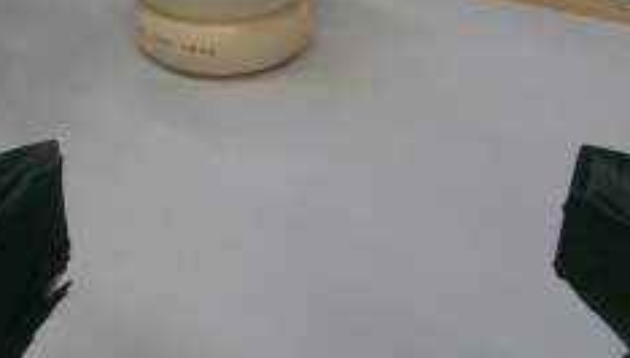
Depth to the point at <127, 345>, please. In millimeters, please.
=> 182
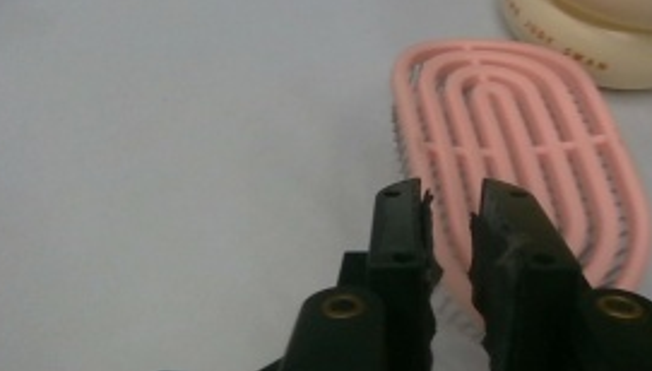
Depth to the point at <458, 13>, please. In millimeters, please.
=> 242
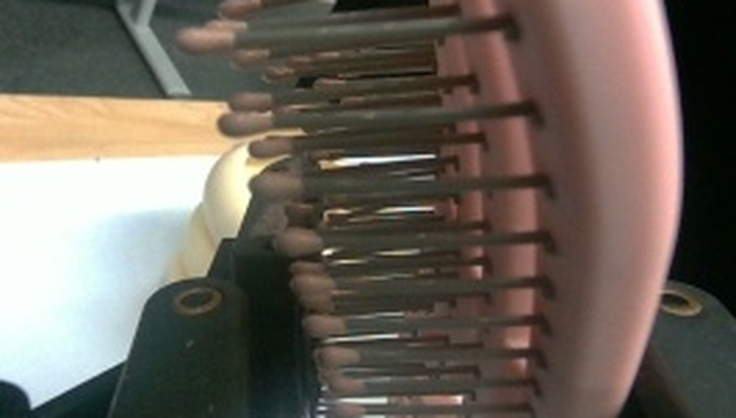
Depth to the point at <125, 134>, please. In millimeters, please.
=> 453
